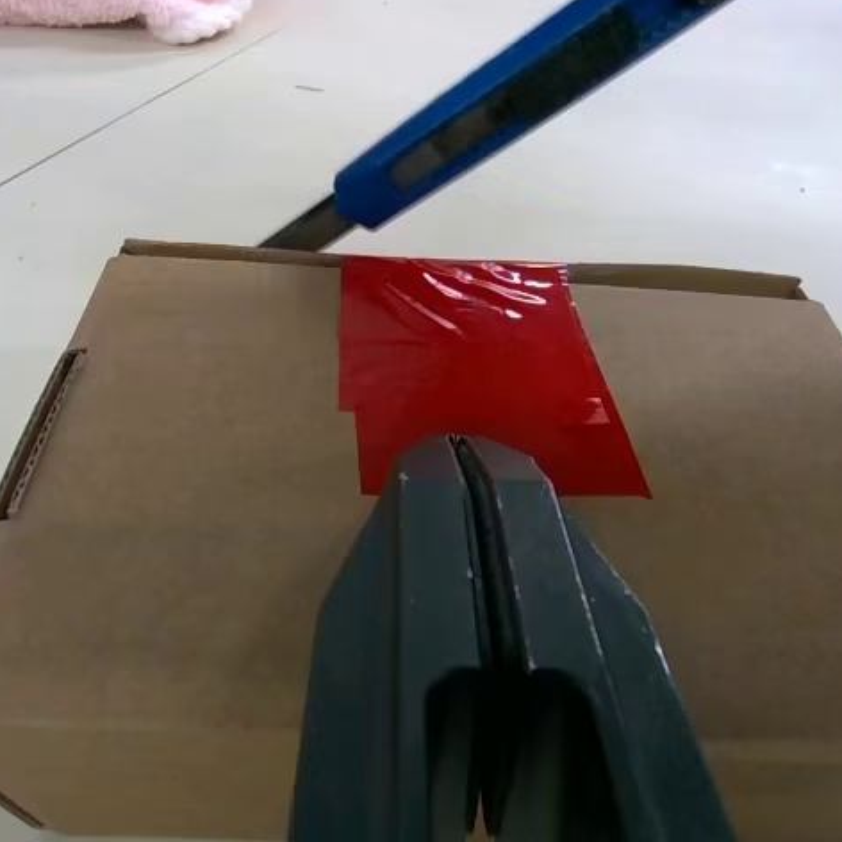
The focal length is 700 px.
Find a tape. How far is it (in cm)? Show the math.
Pixel: (473, 368)
Edge pixels: (339, 376), (603, 377)
Size in pixels = √((603 - 339)² + (377 - 376)²) = 264 px
Real size ≈ 4.5 cm
Depth = focal length · real size / size in pixels = 700 · 4.5 / 264 = 11.9 cm
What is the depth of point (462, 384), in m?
0.117
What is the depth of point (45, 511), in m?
0.095
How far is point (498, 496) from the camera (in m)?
0.074
